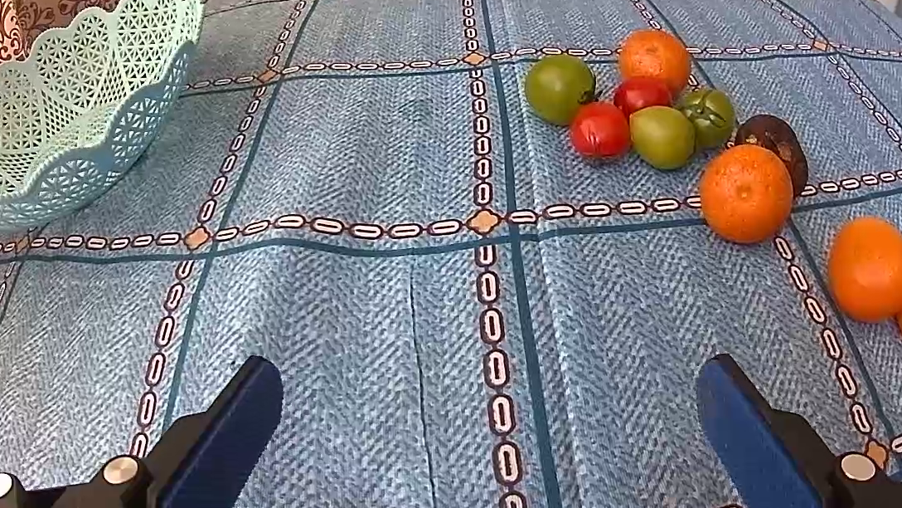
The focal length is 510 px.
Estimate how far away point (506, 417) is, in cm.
14.9
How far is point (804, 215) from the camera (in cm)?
20.3
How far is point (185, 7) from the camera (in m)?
0.260
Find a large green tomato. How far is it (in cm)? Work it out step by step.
Pixel: (557, 87)
Opposite edges: (534, 111), (584, 63)
Apparent size = √((584 − 534)² + (111 − 63)²) = 69 px
True size ≈ 3.3 cm
Depth = focal length × true size ÷ apparent size = 510 × 3.3 ÷ 69 = 24.4 cm
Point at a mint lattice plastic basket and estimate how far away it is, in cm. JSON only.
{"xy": [60, 121], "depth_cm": 26.0}
